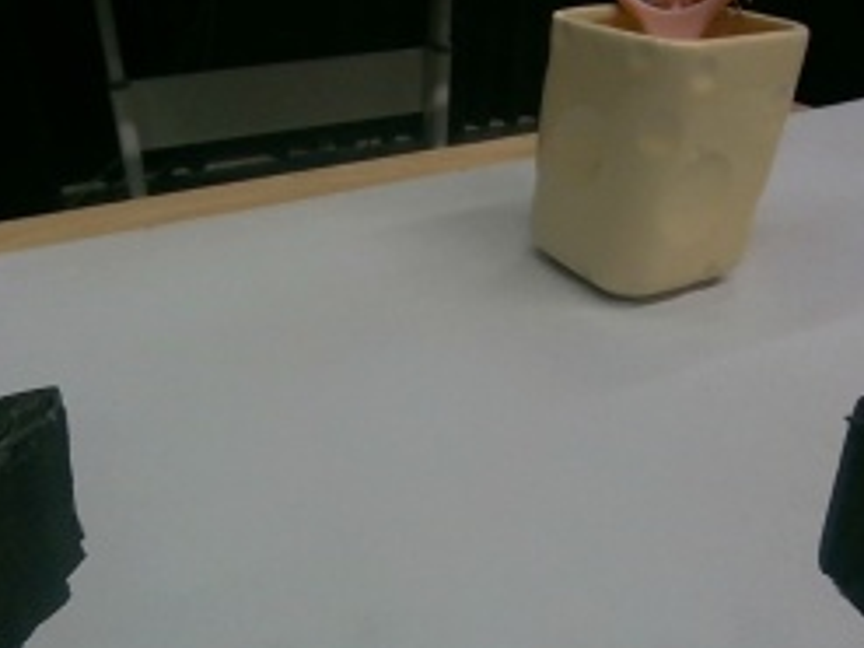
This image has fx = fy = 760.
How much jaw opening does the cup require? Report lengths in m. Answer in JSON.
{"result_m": 0.099}
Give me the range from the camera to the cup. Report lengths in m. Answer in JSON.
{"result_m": 0.296}
